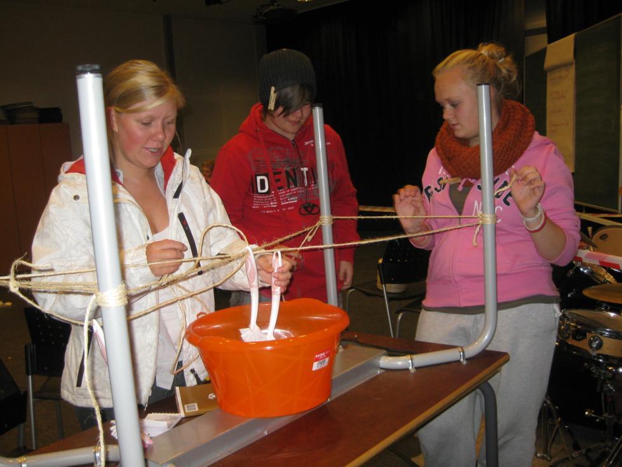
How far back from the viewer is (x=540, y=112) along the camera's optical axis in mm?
4133

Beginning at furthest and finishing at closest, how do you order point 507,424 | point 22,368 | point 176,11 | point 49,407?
point 176,11 → point 22,368 → point 49,407 → point 507,424

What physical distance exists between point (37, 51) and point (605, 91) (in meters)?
6.16

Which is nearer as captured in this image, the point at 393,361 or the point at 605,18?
the point at 393,361

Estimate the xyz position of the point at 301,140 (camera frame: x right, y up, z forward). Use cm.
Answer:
(-3, 31, 188)

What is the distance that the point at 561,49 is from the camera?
12.2 ft

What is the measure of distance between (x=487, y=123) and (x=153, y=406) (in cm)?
91

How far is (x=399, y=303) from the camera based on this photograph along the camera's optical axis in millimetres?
4426

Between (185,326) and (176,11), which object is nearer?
(185,326)

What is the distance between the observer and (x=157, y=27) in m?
7.53

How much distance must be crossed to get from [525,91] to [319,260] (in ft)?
11.0

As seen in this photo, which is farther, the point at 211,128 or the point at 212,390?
the point at 211,128

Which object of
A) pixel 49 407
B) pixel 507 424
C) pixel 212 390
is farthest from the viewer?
pixel 49 407

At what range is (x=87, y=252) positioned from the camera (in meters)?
1.13

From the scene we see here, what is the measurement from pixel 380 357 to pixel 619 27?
2.67 metres

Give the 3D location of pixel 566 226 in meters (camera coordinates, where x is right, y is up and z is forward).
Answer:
(0.63, 0.02, 1.36)

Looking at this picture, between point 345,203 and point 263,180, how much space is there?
0.39m

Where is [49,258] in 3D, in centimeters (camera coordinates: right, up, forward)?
(-51, -5, 108)

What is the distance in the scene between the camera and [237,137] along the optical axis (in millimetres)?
1814

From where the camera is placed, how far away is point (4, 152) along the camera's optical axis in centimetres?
590

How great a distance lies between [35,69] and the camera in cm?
658

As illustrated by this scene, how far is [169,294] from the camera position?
4.17 feet

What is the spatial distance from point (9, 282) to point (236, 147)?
3.58 feet
